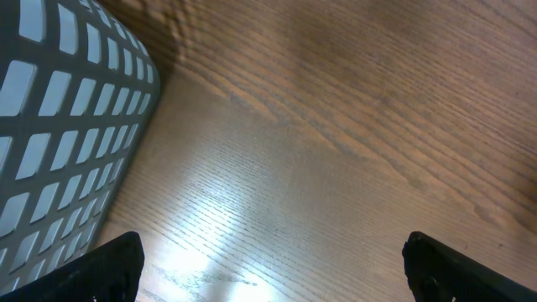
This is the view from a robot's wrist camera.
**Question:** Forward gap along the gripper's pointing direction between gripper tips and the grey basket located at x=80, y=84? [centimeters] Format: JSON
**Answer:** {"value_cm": 8.4}

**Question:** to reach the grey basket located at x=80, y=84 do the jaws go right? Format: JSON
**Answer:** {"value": false}

